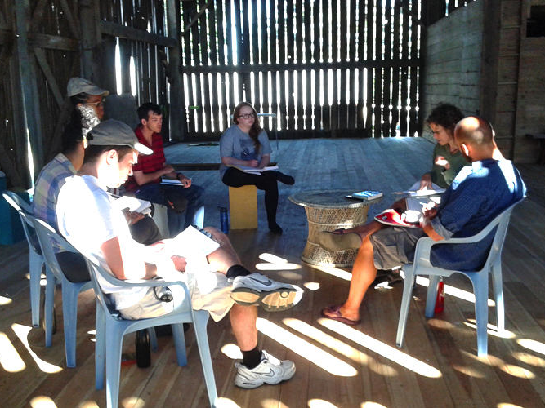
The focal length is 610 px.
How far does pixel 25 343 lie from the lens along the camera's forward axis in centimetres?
320

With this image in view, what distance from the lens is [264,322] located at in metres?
3.39

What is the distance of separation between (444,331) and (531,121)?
6.74 meters

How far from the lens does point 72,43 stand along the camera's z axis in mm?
7665

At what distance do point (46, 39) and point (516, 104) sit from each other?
21.4 feet

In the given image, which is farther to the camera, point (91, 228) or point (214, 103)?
point (214, 103)

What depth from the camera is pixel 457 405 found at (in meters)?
2.45

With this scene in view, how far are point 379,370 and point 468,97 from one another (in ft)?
26.5

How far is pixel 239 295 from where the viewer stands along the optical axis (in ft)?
7.72

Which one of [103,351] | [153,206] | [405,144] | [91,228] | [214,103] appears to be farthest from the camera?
[214,103]

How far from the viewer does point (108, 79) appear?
8.41m

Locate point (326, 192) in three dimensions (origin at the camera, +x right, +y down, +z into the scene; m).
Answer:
(0.41, -0.09, 4.64)

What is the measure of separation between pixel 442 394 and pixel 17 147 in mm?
5578

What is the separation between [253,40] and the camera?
47.3 feet

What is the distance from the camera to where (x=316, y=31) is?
1423 cm

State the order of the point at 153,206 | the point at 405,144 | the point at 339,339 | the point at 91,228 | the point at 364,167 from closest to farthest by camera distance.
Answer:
1. the point at 91,228
2. the point at 339,339
3. the point at 153,206
4. the point at 364,167
5. the point at 405,144

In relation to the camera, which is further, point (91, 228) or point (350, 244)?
point (350, 244)

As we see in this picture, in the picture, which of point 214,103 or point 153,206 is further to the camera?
point 214,103

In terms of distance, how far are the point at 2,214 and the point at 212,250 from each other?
3.30 metres

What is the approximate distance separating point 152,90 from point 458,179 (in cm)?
1041

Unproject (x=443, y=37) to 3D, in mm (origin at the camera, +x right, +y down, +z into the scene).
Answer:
(3383, -3293, 11933)

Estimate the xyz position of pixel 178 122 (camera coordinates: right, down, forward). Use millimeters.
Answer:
(-2232, -1932, 14419)

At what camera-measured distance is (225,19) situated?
1441cm
